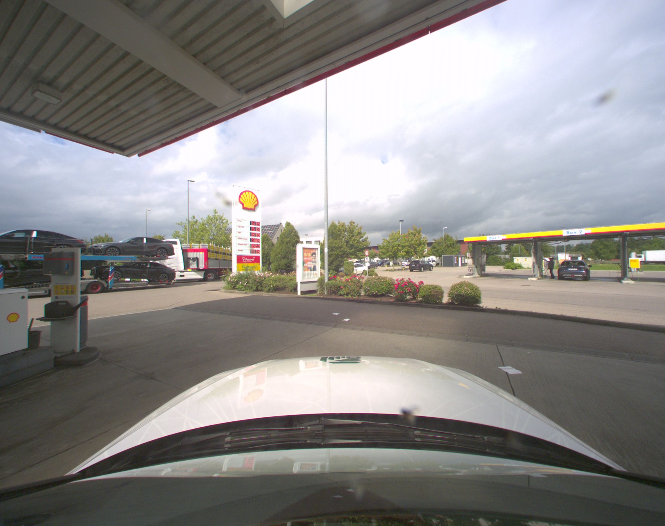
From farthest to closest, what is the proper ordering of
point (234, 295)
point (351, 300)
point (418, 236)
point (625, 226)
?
point (418, 236) → point (625, 226) → point (234, 295) → point (351, 300)

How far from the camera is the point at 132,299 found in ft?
40.3

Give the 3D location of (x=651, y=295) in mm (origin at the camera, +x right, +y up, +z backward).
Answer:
(14152, -1493, -11191)

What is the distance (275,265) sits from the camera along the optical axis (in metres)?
33.4

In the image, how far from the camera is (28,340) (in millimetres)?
3461

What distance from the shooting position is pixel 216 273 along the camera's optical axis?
24691mm

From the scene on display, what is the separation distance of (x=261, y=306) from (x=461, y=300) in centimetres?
721

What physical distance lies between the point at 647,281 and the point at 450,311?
2000 centimetres

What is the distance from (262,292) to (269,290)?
0.41 metres

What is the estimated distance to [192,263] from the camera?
23023 millimetres

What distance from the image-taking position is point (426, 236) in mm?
41987

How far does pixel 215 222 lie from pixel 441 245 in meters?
52.4

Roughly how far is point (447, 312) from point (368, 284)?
3.50m

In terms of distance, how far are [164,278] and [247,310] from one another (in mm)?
14128

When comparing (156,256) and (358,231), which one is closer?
(156,256)

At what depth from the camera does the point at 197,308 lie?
9.69 metres

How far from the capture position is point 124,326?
664 centimetres

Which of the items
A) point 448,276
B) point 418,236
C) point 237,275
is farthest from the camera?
point 418,236

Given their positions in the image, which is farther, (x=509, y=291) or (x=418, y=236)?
(x=418, y=236)

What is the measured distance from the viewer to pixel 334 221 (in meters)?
27.4

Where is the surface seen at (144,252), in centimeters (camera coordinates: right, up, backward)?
(-1359, 66, -1753)

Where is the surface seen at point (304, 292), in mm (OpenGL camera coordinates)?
(-1884, -1740, -14222)

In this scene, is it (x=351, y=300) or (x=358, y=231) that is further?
(x=358, y=231)
